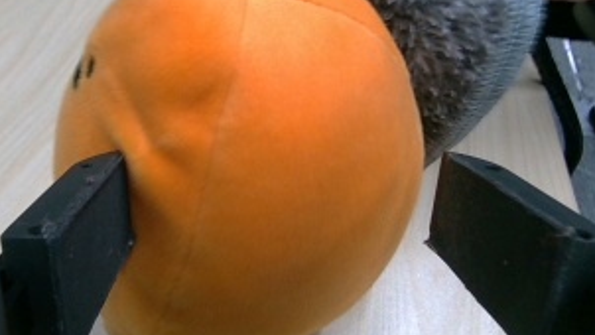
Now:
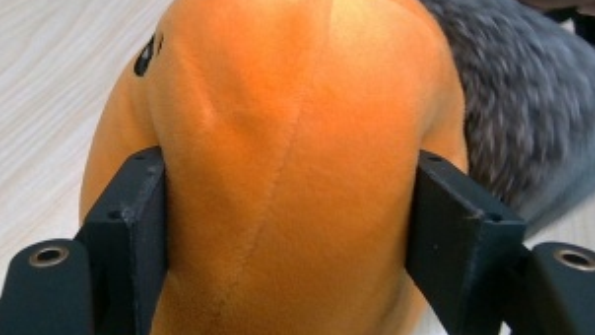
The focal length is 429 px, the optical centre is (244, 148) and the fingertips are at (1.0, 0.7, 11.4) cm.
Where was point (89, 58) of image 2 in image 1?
[43, 83]
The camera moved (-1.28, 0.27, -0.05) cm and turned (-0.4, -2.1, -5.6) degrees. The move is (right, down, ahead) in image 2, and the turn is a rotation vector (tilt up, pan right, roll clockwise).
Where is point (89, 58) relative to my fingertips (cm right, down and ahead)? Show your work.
In image 1: (43, 83)
Lens distortion: small
Without the rotation = (43, 83) rotated by (0.4, 2.1, 5.6) degrees = (69, 63)
Parallax in x = 69 - 89 = -20 px
Pixels from centre = 69 - 244 = -175 px
Depth = (focal length × move right - pixels from centre × move ahead) / parallax = (429 × (-1.28) - (-175) × (-0.05)) / (-20) = (-549.12 - 8.75) / (-20) = -557.87 / (-20) = 27.9 cm
Right of the camera = (x - centre x) × depth / focal length = (89 - 244) × 27.9 / 429 = -10.1 cm
Down from the camera = (y - centre y) × depth / focal length = (58 - 148) × 27.9 / 429 = -5.9 cm
Offset = (right, down, depth) - fingertips = (-10.1, -5.9, 27.9) - (1.0, 0.7, 11.4) = (-11.1, -6.6, 16.5) cm
Between the fingers? no
